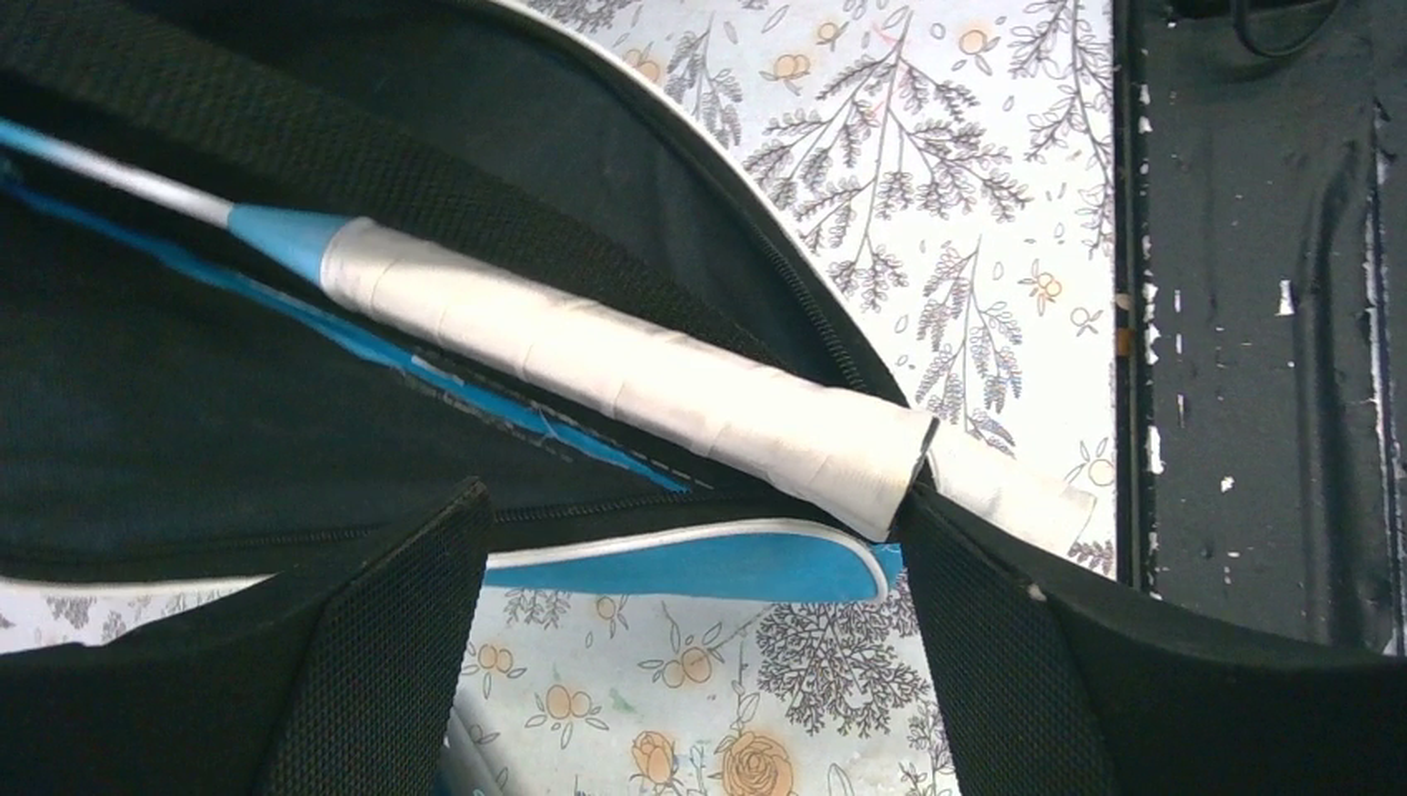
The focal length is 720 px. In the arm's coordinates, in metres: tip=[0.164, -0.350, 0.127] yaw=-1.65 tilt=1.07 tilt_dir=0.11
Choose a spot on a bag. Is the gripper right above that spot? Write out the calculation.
Bag: pixel (319, 435)
Spot straight below the gripper: (716, 497)
Error right in the picture: about -0.124 m
Error up in the picture: about 0.019 m
Picture right, in the arm's axes = (cos(yaw), sin(yaw)) = (cos(-1.65), sin(-1.65)) = (-0.079, -0.997)
Picture up, in the arm's axes = (-sin(yaw), cos(yaw)) = (0.997, -0.079)
Move = error right * picture right + error up * picture up = -0.124 * (-0.079, -0.997) + 0.019 * (0.997, -0.079) = (0.029, 0.122) m
Target = tip + move = (0.164, -0.350) + (0.029, 0.122) = (0.193, -0.228) m
Length of the move = sqrt(0.029^2 + 0.122^2) = 0.125 m
Lined up (within 0.02 m)? 0.125 >= 0.02, so no
